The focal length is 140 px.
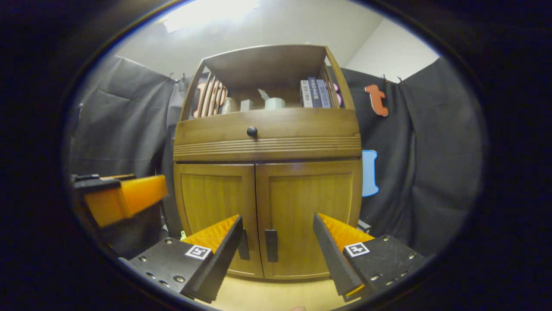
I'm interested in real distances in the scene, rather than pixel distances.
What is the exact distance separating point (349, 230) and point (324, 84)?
68.5cm

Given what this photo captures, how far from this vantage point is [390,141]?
2.570ft

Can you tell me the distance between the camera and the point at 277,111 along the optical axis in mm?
331

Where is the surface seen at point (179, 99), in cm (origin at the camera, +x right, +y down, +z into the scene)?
(-79.9, -55.2, 84.8)

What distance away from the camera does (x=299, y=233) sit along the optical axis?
0.30 m

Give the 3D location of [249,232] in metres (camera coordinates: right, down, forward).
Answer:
(-0.067, 0.208, 0.301)

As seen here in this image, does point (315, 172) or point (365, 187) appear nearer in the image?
point (315, 172)

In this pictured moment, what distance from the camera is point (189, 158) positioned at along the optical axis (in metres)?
0.33

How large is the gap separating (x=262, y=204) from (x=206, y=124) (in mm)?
283

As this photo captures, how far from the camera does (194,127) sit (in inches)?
13.58

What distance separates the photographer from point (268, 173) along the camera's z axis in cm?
30.7

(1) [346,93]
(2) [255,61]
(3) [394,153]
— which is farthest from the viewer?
(3) [394,153]

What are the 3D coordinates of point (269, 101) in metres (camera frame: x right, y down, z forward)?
(-0.027, -0.243, 0.481)

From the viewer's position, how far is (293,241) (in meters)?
0.30

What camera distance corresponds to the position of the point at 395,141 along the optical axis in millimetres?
739

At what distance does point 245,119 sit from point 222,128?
0.216 feet

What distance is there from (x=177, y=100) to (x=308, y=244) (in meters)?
1.31

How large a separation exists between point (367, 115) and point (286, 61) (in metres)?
0.73

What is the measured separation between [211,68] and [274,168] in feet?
2.33

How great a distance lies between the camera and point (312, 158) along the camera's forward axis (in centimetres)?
30.7

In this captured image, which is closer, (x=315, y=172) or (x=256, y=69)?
(x=315, y=172)

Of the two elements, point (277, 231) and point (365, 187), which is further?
point (365, 187)

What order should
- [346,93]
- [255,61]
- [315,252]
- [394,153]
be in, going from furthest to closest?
[394,153] → [255,61] → [346,93] → [315,252]
